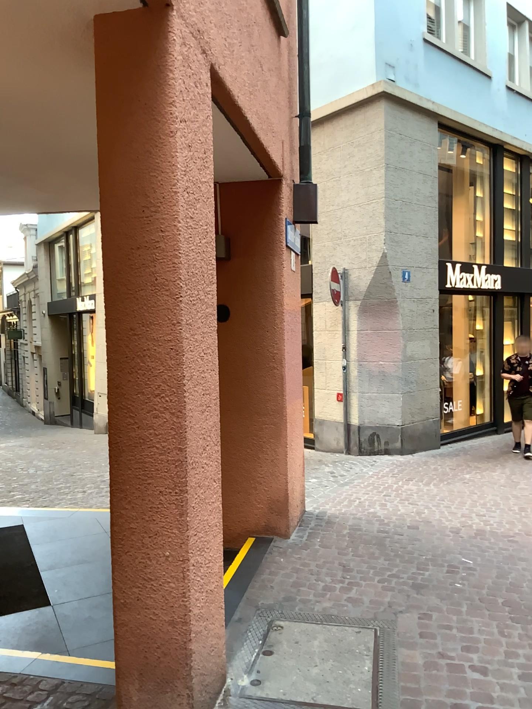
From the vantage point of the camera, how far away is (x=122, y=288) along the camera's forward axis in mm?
2074

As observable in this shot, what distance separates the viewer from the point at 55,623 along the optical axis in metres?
3.42

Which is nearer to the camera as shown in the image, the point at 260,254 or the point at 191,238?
the point at 191,238

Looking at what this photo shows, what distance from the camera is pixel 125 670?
2.15m

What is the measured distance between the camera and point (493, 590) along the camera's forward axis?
353 cm

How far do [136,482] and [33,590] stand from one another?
229cm

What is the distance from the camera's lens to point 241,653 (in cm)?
278

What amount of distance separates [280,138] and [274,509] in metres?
2.80

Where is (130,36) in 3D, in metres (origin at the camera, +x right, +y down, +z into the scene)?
(-0.46, -1.07, 2.03)

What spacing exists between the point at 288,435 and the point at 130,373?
261 cm

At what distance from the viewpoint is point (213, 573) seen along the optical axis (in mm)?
2217

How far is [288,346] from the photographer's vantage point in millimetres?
4469

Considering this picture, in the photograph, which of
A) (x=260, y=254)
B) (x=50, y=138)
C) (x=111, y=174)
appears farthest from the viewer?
(x=260, y=254)

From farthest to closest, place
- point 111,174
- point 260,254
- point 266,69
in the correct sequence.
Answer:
point 260,254
point 266,69
point 111,174

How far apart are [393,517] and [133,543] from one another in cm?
333

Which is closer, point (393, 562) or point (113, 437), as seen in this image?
point (113, 437)

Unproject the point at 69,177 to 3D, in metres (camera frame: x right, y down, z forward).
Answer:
(-1.41, -1.22, 4.25)

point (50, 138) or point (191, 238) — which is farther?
point (50, 138)

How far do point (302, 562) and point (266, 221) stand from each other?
7.99 ft

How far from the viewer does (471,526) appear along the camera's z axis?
478 centimetres

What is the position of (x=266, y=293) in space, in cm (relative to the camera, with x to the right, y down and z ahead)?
(1, -40, 445)

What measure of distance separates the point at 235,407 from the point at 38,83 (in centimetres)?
268

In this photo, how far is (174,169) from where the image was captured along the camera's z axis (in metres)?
2.13
